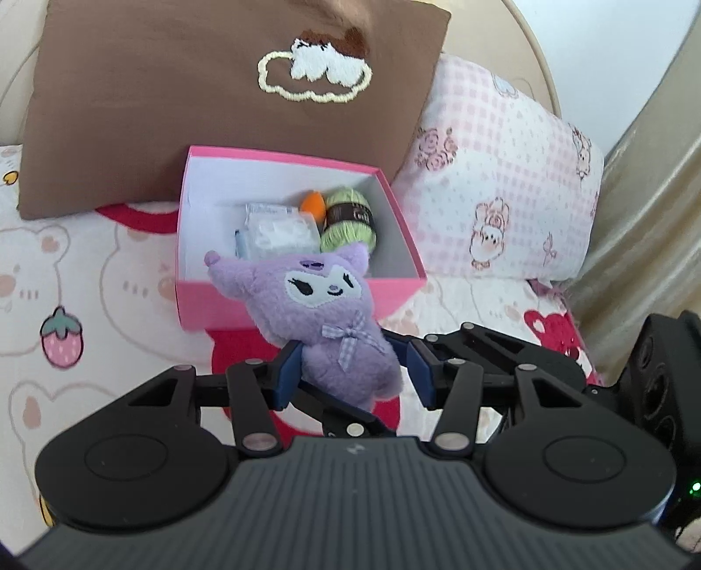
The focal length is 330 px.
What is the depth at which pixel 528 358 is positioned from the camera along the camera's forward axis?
167 millimetres

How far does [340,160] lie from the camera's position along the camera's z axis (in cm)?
46.6

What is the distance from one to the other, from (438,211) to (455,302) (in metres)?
0.16

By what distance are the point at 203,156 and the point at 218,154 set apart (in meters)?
0.02

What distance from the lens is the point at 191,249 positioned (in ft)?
1.32

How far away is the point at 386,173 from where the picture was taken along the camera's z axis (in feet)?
1.72

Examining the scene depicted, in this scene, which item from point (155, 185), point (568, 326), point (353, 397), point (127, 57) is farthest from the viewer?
point (568, 326)

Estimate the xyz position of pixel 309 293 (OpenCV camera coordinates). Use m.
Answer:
(-0.021, 0.011, 0.158)

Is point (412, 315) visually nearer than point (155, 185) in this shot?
No

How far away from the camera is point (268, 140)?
1.338 feet

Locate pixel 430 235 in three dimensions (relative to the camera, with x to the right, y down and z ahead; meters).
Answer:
(0.125, -0.057, 0.526)

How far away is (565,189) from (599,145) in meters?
0.35

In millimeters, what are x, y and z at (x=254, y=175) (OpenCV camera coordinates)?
(-140, -133, 432)

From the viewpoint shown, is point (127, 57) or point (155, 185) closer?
point (127, 57)

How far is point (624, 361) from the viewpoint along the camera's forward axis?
0.71 metres

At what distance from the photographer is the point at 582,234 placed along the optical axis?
0.71 m

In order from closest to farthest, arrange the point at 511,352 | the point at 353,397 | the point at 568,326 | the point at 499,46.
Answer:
the point at 353,397 < the point at 511,352 < the point at 499,46 < the point at 568,326

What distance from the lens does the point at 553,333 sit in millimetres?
597

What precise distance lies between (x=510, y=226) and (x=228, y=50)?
0.58 meters

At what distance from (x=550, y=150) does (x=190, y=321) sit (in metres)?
0.71

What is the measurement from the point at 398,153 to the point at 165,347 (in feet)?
1.45

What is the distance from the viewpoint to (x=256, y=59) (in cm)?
34.9

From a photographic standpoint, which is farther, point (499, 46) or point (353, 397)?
point (499, 46)
